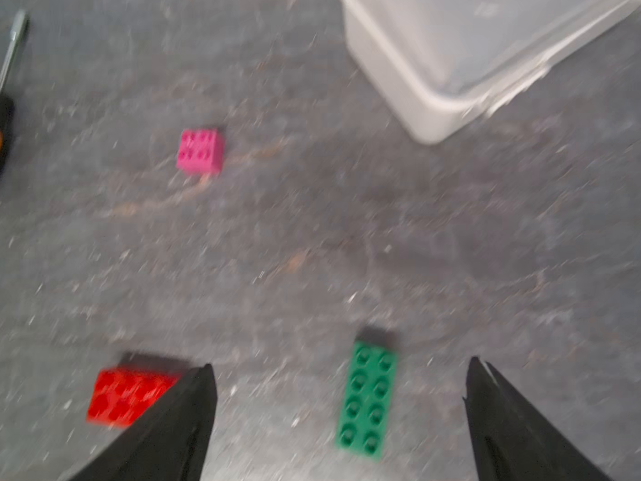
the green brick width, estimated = 3.2 cm.
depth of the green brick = 21.9 cm.
